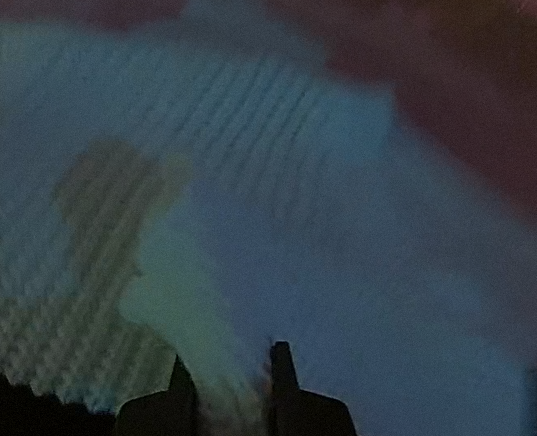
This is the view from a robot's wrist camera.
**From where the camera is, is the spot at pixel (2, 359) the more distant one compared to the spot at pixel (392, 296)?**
No.

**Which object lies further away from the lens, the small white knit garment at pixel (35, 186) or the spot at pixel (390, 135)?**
spot at pixel (390, 135)

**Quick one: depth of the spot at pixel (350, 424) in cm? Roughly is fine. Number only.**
9

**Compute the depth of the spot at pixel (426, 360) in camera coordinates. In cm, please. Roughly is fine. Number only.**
14

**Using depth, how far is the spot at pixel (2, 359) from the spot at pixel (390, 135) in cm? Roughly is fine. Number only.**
15

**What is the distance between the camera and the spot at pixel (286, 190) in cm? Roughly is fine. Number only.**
15

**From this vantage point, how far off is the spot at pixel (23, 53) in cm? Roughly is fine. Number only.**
16

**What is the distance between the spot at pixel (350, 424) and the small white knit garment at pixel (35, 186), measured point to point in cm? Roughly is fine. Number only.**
11

